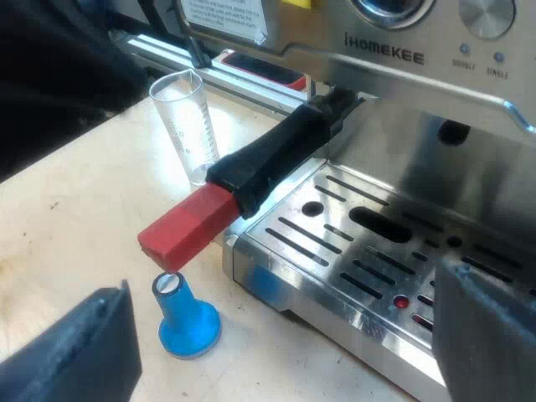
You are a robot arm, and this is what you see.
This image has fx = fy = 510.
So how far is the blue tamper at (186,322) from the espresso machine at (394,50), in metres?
0.27 metres

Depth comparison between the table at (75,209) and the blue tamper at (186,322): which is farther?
the table

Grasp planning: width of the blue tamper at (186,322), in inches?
2 inches

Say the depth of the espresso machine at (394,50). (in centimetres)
21 centimetres

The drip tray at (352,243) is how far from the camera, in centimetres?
40 centimetres

